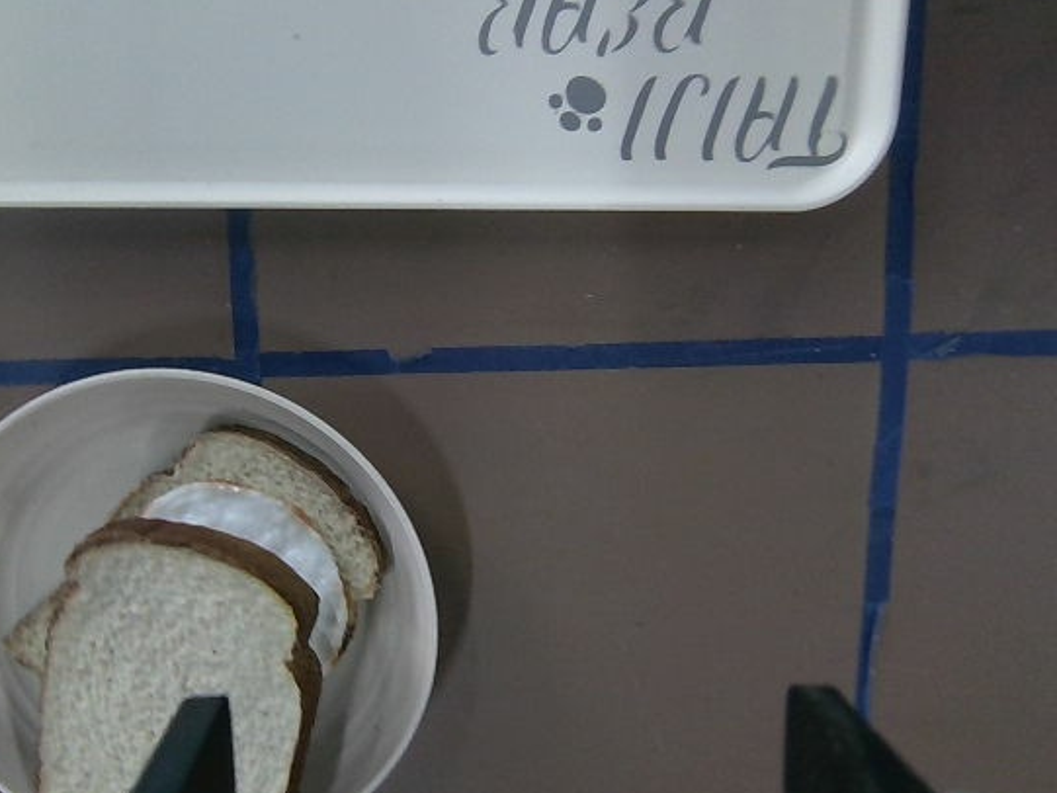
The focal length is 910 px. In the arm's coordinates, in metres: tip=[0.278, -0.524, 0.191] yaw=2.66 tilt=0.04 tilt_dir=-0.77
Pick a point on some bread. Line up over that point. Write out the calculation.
Bread: pixel (161, 667)
Where the gripper would land: (488, 483)
Gap right in the image ≈ -0.118 m
Gap up in the image ≈ -0.056 m
Image right, in the arm's axes = (cos(yaw), sin(yaw)) = (cos(2.66), sin(2.66)) = (-0.886, 0.463)
Image up, in the arm's axes = (-sin(yaw), cos(yaw)) = (-0.463, -0.886)
Move = gap right × image right + gap up × image up = -0.118 × (-0.886, 0.463) + (-0.056) × (-0.463, -0.886) = (0.130, -0.005) m
New position = tip + move = (0.278, -0.524) + (0.130, -0.005) = (0.408, -0.529) m
Distance to move = √(0.130² + (-0.005)²) = 0.130 m
Already lined up (within 0.02 m)? 0.130 ≥ 0.02, so no
